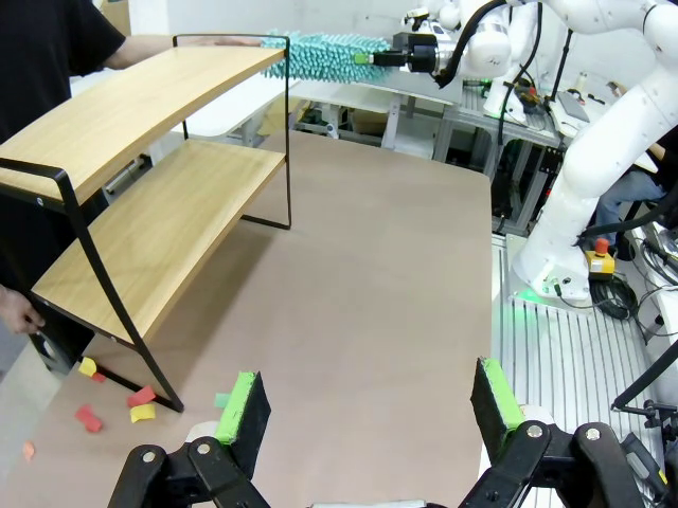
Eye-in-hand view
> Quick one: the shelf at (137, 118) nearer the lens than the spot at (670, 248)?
yes
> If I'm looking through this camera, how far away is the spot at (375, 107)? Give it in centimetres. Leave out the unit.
183.1
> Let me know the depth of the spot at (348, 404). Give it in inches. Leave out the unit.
19.2
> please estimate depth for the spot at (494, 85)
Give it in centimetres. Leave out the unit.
172.3
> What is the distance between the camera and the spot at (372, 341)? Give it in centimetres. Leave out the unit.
56.5
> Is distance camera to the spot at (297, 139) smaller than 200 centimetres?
yes
